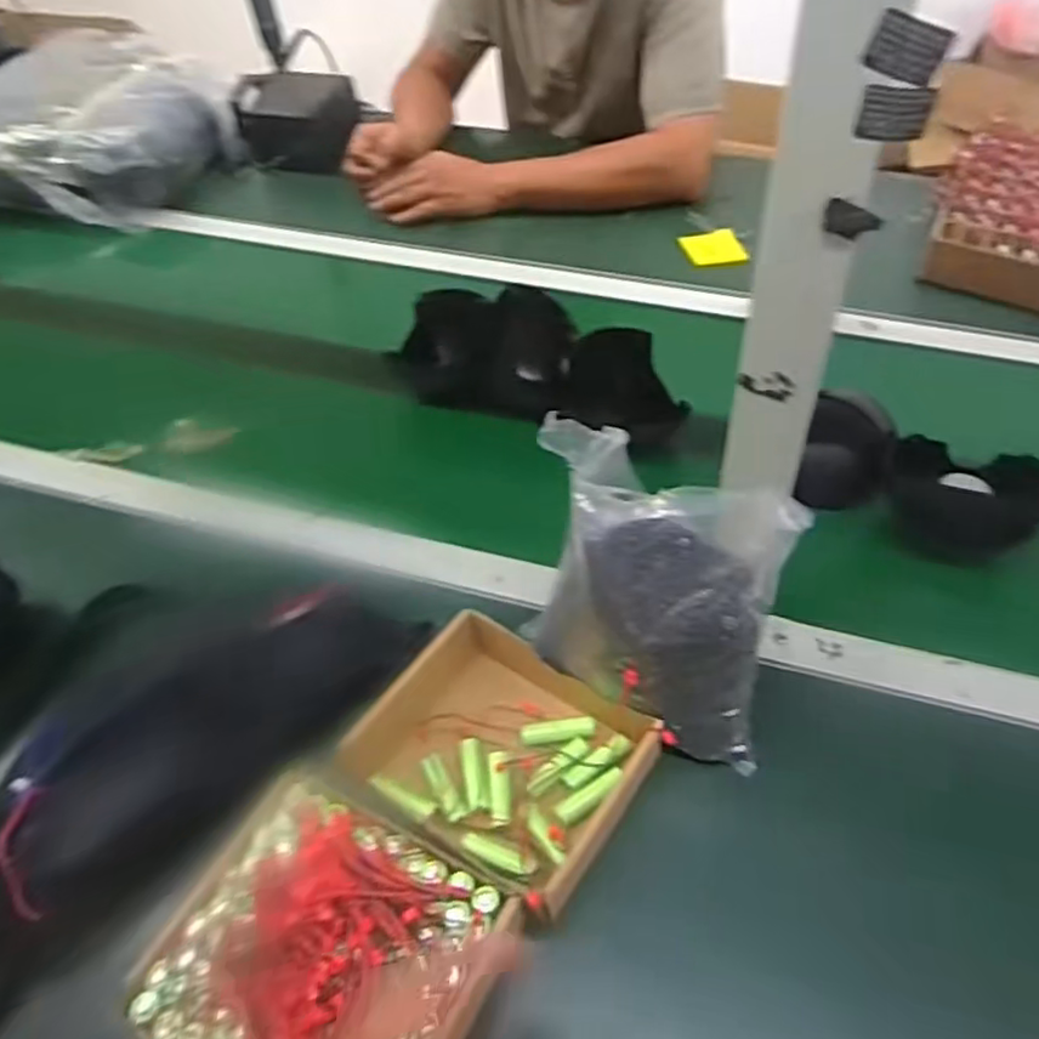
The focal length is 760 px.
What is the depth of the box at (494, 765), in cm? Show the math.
Edge pixels: (386, 688), (612, 833)
Actual size: about 17.8 cm
Size in pixels = sqrt((612 - 386)^2 + (833 - 688)^2) = 269 px
Distance from the camera = focal length * actual size / size in pixels = 760 * 17.8 / 269 = 50.3 cm
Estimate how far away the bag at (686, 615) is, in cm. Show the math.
Edge pixels: (763, 490), (698, 762)
Actual size: about 17.3 cm
Size in pixels = sqrt((763 - 698)^2 + (762 - 490)^2) = 280 px
Distance from the camera = focal length * actual size / size in pixels = 760 * 17.3 / 280 = 47.0 cm
